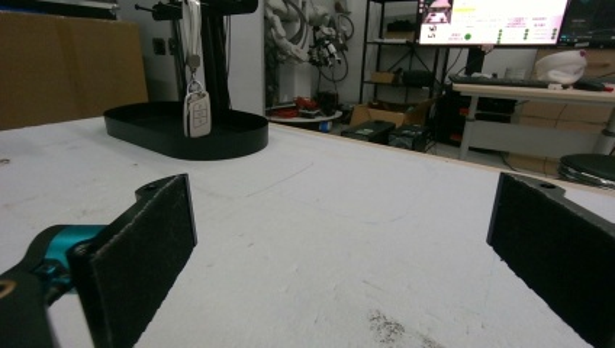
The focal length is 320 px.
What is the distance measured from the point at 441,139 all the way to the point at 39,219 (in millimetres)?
2573

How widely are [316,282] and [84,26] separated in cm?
136.1

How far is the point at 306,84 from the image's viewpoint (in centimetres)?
266.3

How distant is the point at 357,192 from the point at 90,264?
269 mm

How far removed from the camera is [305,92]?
2.670 meters

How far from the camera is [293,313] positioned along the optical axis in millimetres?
165

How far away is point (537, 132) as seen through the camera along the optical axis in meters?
1.574

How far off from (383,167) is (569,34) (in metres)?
1.523

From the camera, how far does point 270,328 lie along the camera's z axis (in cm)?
15.7

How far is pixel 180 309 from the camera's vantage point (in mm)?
168

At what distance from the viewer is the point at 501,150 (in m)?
1.661

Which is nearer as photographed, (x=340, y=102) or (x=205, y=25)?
(x=205, y=25)

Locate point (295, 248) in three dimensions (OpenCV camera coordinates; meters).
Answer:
(-0.008, 0.052, 0.220)

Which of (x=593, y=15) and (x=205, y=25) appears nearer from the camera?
(x=205, y=25)

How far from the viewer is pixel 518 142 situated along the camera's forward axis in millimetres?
1626

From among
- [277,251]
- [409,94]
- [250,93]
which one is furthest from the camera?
[409,94]

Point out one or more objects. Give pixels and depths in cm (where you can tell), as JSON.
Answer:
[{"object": "key fob", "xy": [196, 113]}, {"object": "tray", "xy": [240, 137], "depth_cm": 39.3}]

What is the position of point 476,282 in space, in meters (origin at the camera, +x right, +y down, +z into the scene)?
(0.102, 0.065, 0.188)
